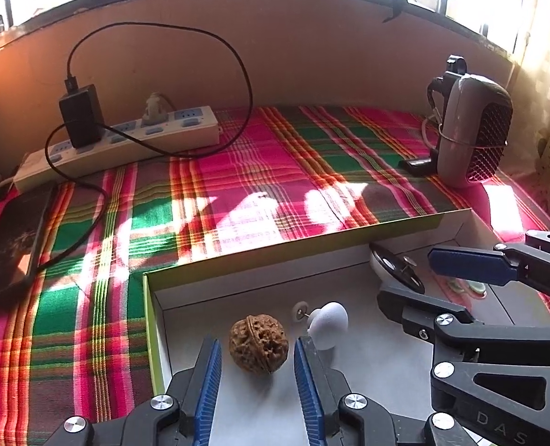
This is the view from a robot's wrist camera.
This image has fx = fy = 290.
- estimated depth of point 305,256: 17.0 centimetres.
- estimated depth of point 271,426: 11.4 centimetres.
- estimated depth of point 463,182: 27.8 centimetres.
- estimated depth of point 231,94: 40.7 centimetres.
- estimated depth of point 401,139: 38.1 centimetres.
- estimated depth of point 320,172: 28.8 centimetres.
